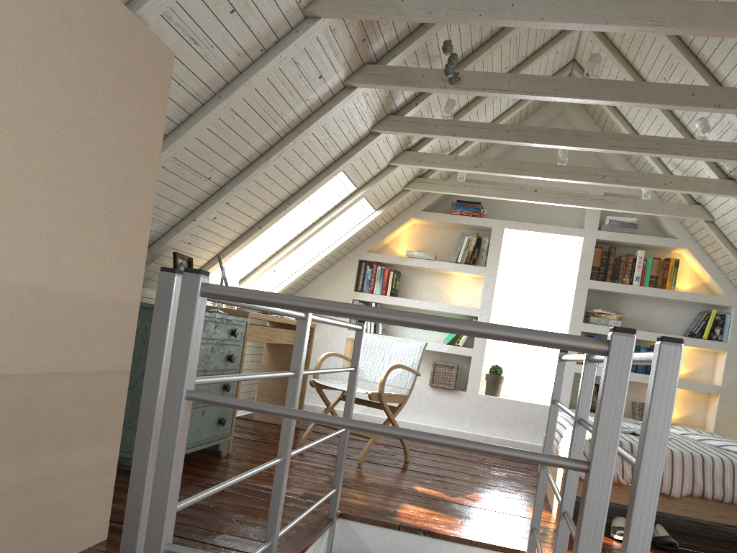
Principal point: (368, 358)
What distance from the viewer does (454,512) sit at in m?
3.02

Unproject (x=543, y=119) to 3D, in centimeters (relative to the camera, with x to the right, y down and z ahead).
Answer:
(137, -187, 494)

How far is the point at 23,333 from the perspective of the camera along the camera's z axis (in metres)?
1.52

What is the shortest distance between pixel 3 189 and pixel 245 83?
1202 millimetres

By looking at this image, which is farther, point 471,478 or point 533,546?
point 471,478

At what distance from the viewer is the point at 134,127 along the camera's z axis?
1.83 meters

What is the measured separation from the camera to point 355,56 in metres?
2.72

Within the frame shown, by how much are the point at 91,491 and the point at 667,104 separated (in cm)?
258

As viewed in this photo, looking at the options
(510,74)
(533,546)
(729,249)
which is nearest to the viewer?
(533,546)

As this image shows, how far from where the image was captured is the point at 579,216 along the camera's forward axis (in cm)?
506

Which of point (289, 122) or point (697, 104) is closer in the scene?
point (697, 104)

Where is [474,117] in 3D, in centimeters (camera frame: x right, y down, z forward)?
(71, -161, 424)

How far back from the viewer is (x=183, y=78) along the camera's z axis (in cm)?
219

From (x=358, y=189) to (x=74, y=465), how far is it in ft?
9.20

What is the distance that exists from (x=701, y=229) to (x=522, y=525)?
111 inches

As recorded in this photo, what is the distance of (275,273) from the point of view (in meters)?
4.85

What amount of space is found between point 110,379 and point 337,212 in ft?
8.28

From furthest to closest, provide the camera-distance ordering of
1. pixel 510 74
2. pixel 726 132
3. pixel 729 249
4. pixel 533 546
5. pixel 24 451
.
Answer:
pixel 729 249 > pixel 726 132 > pixel 510 74 > pixel 533 546 > pixel 24 451

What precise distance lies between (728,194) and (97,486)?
360 centimetres

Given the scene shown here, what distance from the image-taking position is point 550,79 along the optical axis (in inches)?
105

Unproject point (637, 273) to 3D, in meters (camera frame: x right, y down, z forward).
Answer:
(2.05, -0.65, 4.82)

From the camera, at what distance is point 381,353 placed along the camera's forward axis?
431cm

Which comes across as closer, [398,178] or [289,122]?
[289,122]
